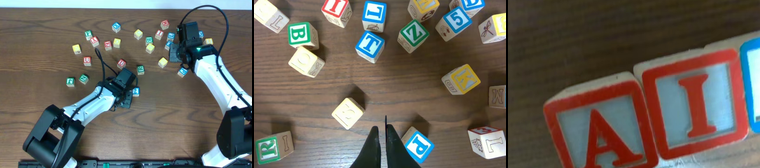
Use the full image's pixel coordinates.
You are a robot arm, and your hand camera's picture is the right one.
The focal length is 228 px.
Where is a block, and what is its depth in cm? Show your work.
Pixel: (599, 135)
Endpoints: (554, 143), (648, 118)
Apparent span = √((648 - 554)² + (143 - 118)²) = 97 px
Actual span ≈ 2.9 cm
Distance = focal length × actual span / apparent span = 228 × 2.9 / 97 = 6.8 cm
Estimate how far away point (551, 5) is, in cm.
8.6
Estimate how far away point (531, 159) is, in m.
0.100
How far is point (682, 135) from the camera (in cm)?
7.2
